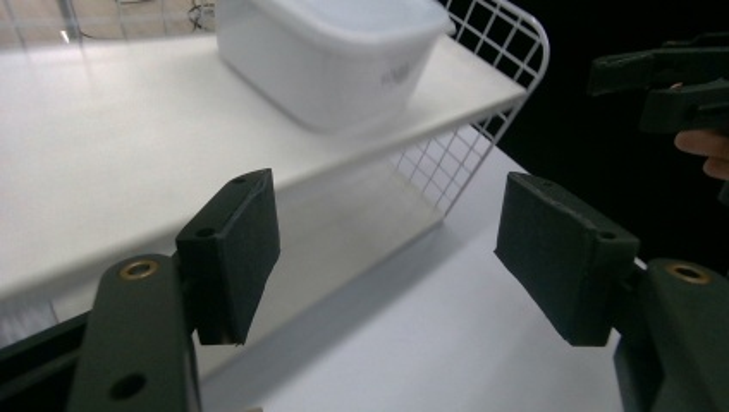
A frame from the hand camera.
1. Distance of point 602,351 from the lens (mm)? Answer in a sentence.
It's roughly 429 mm from the lens.
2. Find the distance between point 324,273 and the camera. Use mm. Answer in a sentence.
The depth is 375 mm.
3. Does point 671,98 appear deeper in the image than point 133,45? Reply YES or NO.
NO
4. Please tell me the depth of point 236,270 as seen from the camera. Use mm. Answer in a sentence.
I'd estimate 80 mm.
